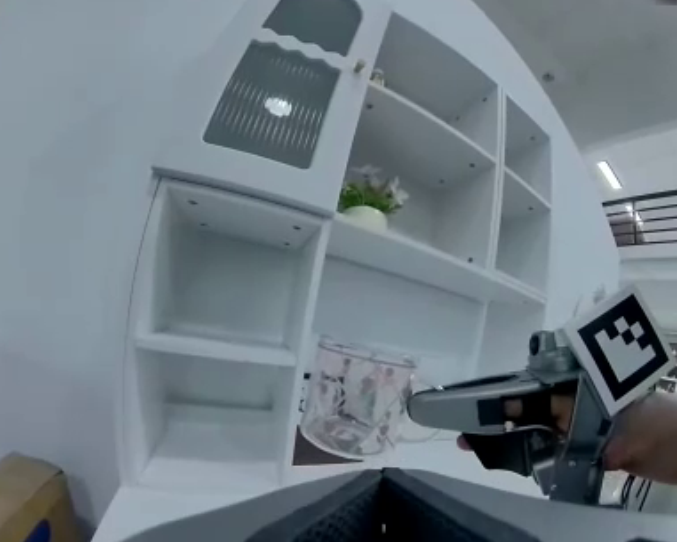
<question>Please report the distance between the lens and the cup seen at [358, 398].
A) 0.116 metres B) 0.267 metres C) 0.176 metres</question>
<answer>C</answer>
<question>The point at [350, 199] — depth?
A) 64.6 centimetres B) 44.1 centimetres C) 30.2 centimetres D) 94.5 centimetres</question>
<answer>A</answer>
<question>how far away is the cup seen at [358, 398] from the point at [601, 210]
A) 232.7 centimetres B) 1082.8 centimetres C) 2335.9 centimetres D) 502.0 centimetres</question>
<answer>A</answer>
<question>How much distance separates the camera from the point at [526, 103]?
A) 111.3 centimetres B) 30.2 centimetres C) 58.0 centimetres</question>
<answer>A</answer>
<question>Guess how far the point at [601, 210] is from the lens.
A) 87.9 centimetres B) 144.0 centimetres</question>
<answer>B</answer>
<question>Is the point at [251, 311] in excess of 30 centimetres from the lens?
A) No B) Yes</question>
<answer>B</answer>
